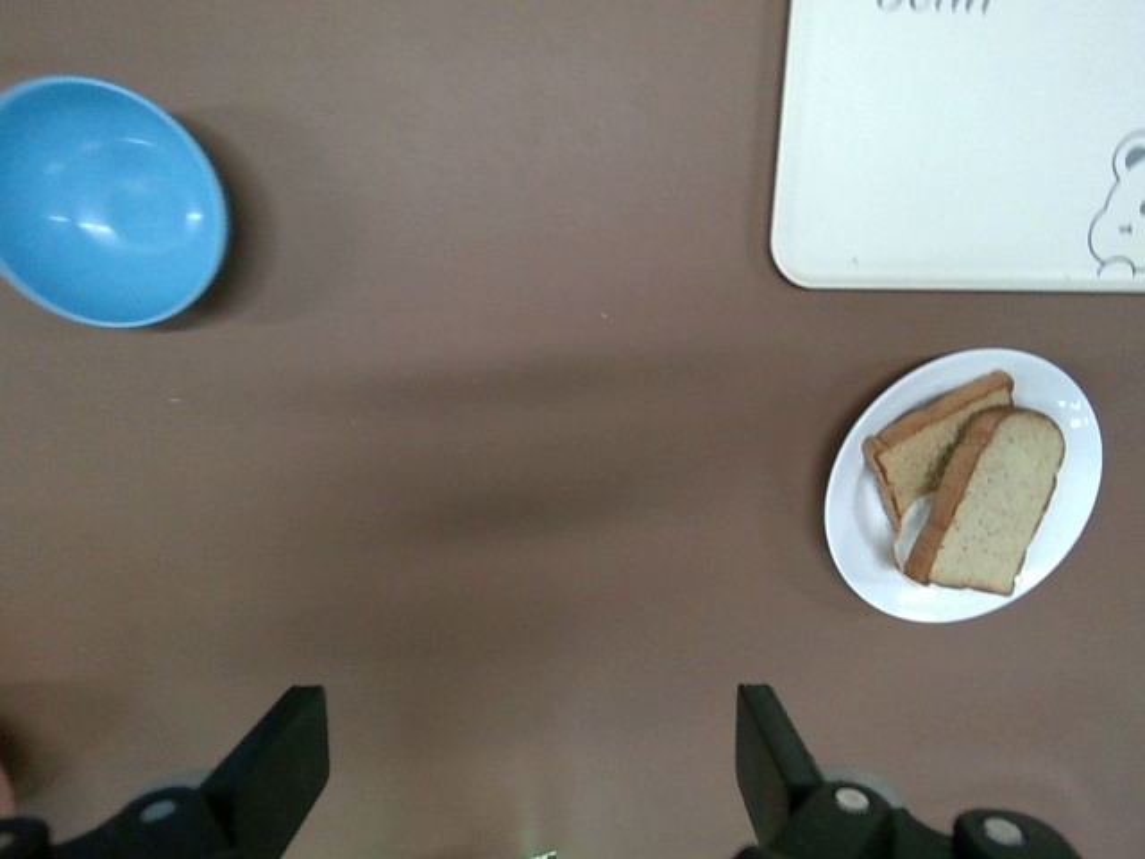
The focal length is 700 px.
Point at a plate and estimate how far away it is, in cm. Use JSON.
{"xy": [859, 557], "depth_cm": 53.5}
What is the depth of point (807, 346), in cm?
50.9
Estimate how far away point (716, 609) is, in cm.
56.4
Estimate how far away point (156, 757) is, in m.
0.555
